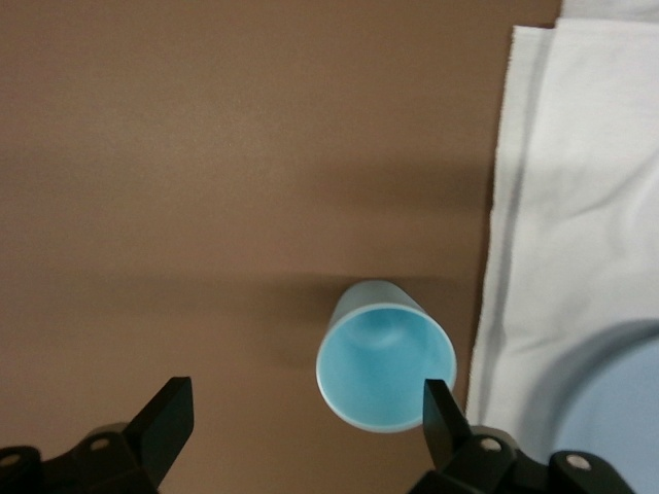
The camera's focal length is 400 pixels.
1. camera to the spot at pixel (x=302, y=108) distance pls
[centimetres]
27 centimetres.
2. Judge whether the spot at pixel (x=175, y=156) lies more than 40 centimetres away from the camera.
No.
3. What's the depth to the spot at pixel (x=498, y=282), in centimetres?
29 centimetres.
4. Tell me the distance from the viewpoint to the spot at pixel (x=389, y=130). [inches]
11 inches.
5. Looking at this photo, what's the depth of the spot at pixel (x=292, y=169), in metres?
0.28 metres.
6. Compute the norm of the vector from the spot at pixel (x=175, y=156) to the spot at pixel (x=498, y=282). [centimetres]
25 centimetres.
